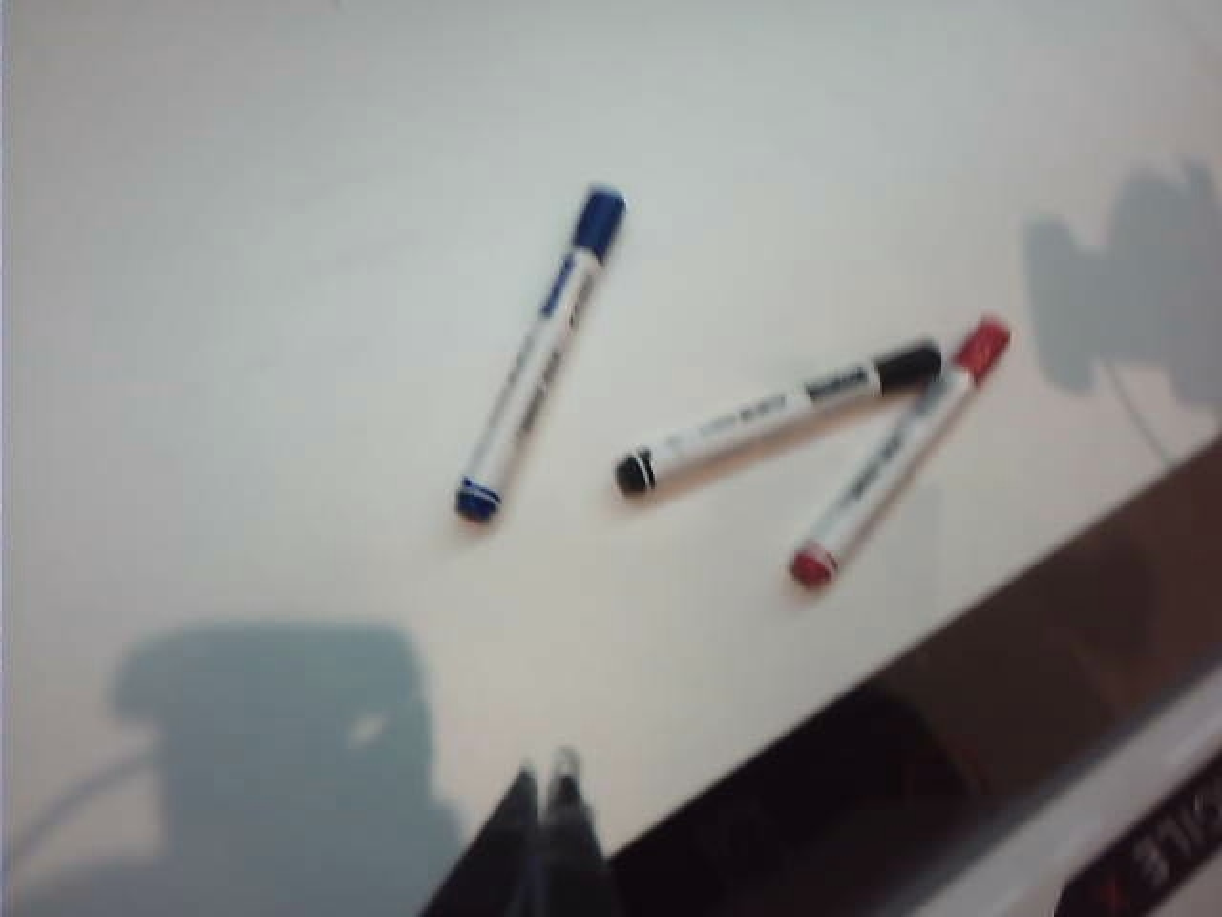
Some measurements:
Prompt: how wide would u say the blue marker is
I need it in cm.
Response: 1.7 cm

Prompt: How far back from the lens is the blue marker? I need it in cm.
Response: 32.1 cm

